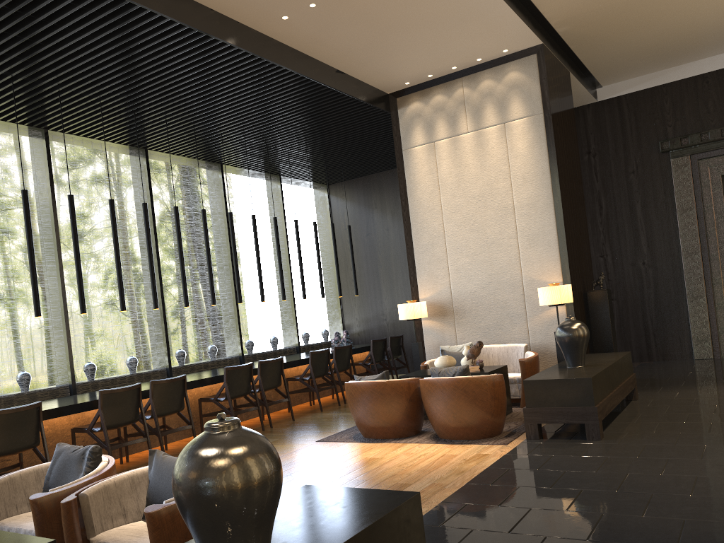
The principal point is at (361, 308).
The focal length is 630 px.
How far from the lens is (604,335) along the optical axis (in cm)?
769

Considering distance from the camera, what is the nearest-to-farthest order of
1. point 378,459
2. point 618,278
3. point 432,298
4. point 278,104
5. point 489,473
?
point 489,473 < point 378,459 < point 278,104 < point 432,298 < point 618,278

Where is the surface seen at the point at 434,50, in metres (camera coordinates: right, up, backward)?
(0.84, 2.98, -7.24)

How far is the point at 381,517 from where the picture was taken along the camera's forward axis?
2237 mm

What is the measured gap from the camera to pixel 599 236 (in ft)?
32.9

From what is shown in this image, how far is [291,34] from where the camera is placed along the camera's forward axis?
6.44 m

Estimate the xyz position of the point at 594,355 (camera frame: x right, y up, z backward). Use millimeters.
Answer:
(2497, -508, -6708)

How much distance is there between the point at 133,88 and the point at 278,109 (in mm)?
1899

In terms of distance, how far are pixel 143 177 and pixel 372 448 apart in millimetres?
5517

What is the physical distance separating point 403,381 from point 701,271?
5.80 metres

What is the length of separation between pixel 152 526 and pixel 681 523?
2574 millimetres

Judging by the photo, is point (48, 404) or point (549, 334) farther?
point (549, 334)

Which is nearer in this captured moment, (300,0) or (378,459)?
(378,459)

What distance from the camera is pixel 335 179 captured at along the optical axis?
1242 cm

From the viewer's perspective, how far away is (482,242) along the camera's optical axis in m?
7.94

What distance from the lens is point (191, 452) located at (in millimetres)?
1706

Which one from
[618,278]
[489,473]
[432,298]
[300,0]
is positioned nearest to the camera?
[489,473]

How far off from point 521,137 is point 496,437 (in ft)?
12.6

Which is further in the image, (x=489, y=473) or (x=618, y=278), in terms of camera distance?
(x=618, y=278)

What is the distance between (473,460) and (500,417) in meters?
0.84

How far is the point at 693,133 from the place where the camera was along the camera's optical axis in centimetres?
926

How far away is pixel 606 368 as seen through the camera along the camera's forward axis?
5656 mm

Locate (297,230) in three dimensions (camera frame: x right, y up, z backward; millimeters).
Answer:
(-1015, 1231, -9824)
